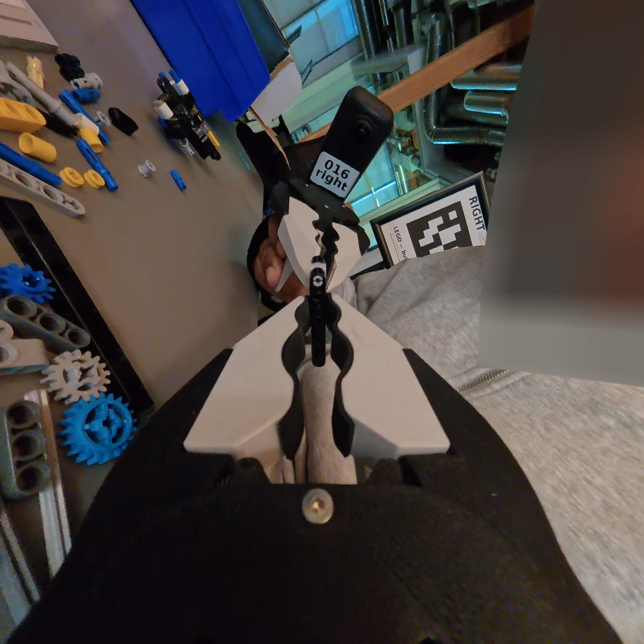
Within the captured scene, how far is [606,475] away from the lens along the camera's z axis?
0.173 meters

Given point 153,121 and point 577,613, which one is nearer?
point 577,613

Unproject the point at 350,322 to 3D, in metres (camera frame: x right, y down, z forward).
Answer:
(0.012, 0.000, 0.109)

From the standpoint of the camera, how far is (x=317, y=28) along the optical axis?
4.653 m

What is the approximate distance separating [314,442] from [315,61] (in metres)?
6.625

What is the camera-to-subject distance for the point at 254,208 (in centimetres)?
41.3

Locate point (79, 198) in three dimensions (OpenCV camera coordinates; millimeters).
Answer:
(-110, -56, 123)

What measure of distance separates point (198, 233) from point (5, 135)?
0.114 m

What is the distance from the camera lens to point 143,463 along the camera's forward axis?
0.199 ft

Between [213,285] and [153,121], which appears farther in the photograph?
[153,121]

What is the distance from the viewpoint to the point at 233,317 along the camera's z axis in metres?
0.211

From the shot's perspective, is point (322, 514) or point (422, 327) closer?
point (322, 514)

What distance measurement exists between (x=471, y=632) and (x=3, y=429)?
10.3 cm

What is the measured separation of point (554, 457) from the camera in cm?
18.7

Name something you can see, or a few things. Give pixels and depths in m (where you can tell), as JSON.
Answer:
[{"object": "thin black lego beam", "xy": [318, 327], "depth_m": 0.135}, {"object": "black part-built assembly", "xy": [188, 115]}, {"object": "grey gear", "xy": [74, 376], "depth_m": 0.084}]

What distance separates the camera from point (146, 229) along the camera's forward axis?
158mm

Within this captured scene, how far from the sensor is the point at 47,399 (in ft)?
0.256

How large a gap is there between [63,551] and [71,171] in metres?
0.143
